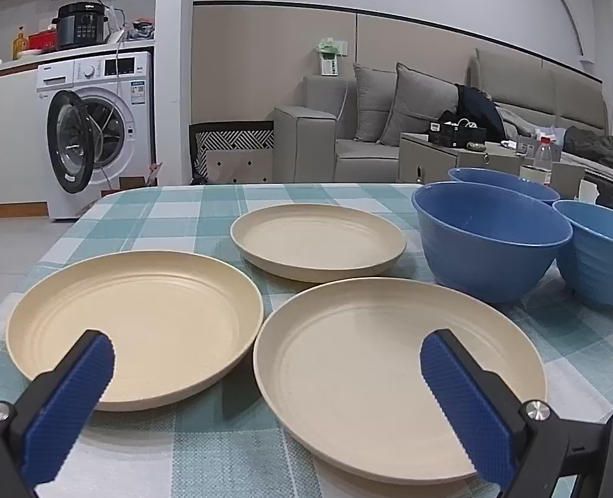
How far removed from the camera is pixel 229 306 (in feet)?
0.955

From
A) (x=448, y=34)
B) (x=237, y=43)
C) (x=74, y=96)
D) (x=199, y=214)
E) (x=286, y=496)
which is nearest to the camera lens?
(x=286, y=496)

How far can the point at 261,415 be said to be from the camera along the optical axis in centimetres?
20.1

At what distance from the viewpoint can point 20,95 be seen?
1349 millimetres

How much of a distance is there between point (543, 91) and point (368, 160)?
79.06 inches

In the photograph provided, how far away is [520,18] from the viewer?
214.8 centimetres

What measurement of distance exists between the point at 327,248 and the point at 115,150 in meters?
1.522

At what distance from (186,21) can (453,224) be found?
184.0 cm

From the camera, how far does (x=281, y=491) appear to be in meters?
0.154

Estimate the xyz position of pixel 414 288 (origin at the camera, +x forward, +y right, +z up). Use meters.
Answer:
(0.302, 0.093, -0.034)

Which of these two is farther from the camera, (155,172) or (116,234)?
(155,172)

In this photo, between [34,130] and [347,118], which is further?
[347,118]

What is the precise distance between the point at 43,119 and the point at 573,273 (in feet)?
6.535

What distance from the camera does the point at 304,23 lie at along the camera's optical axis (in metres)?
1.960

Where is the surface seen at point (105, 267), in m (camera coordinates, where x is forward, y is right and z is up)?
(0.307, -0.187, -0.020)

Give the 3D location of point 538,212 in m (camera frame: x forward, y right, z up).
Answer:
(0.345, 0.256, 0.035)

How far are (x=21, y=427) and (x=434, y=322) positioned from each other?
0.930ft

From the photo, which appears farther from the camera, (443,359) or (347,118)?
(347,118)

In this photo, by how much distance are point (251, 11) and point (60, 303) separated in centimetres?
220.0

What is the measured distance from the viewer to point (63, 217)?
159.0 cm

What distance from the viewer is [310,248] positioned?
433 millimetres

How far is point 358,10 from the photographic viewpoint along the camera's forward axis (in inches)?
77.79

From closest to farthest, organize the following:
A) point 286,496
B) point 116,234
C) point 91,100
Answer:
1. point 286,496
2. point 116,234
3. point 91,100
